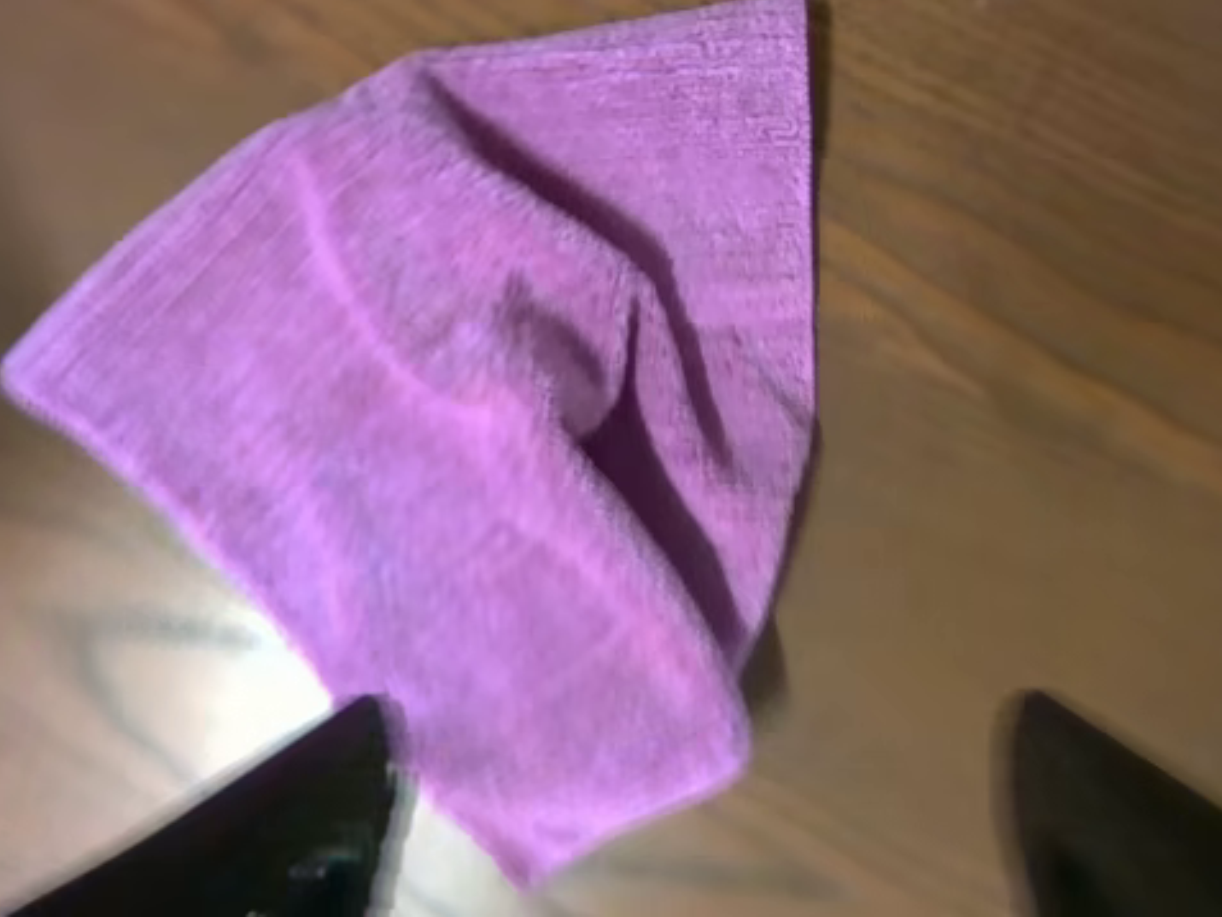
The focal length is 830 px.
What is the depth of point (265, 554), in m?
0.296
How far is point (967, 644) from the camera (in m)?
0.285
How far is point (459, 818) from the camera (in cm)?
29.8
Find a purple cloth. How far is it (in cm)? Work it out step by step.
Location: (431, 357)
Edge pixels: (295, 643), (808, 113)
Span in the image = √((808 − 295)² + (643 − 113)²) = 738 px
Physical span ≈ 25.5 cm
Distance from the camera = focal length × physical span / span in the image = 830 × 25.5 / 738 = 28.7 cm
